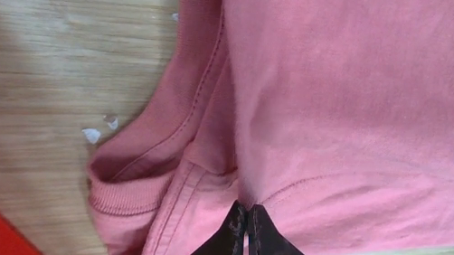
- fingertips → the pink cloth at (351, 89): 7.0 cm
